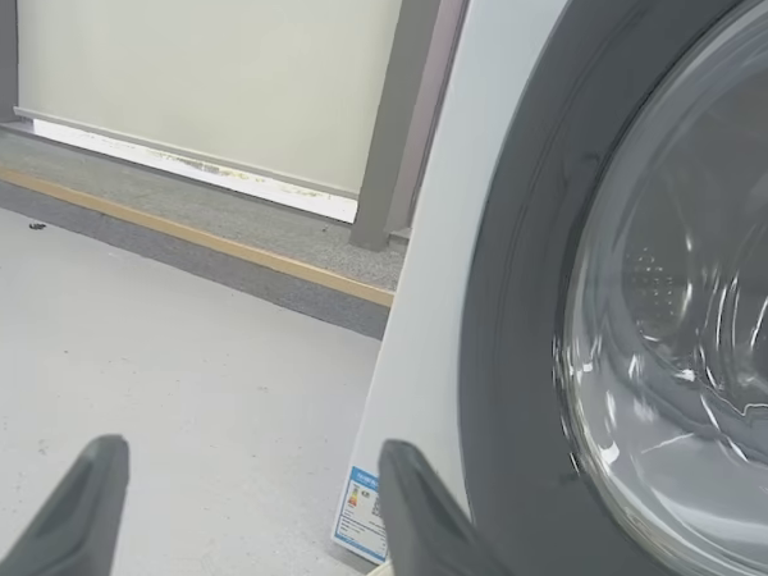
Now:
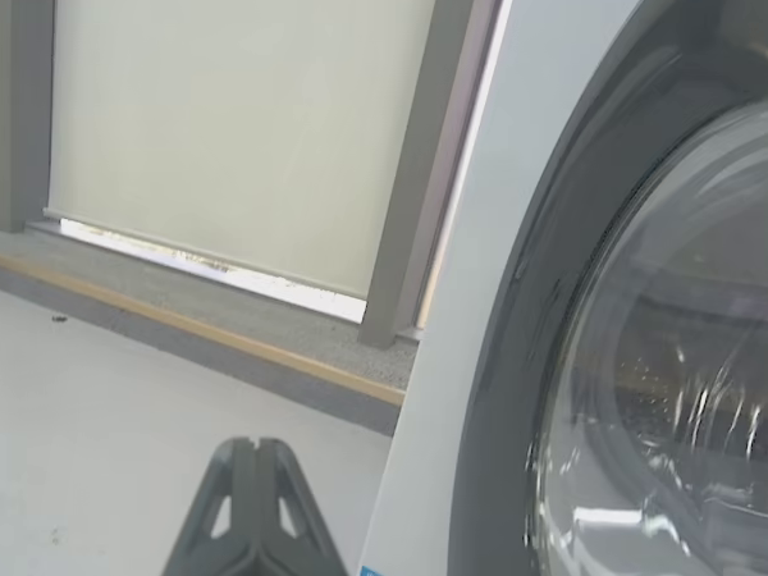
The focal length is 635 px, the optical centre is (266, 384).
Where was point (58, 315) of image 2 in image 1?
[35, 222]
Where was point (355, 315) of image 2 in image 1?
[347, 215]
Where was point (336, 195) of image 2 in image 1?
[324, 85]
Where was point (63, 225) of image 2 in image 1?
[35, 125]
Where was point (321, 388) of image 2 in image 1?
[311, 294]
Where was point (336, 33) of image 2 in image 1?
out of view
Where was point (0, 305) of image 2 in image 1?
out of view
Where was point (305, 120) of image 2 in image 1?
[290, 1]
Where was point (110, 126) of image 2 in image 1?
[80, 12]
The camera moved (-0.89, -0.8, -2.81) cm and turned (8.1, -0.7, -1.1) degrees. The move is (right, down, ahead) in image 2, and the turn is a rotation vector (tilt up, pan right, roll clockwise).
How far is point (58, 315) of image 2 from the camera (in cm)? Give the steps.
In image 1: (35, 222)
Lens distortion: small
Without the rotation = (35, 222) rotated by (-8.1, 0.7, 1.1) degrees = (52, 311)
Parallax in x = 52 − 58 = -6 px, too small to triangulate
Depth ≈ 180.4 cm
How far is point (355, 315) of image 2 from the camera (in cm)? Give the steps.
In image 1: (347, 215)
Lens distortion: small
Without the rotation = (347, 215) rotated by (-8.1, 0.7, 1.1) degrees = (355, 310)
Parallax in y = 310 − 315 = -5 px, too small to triangulate
Depth ≈ 167.2 cm
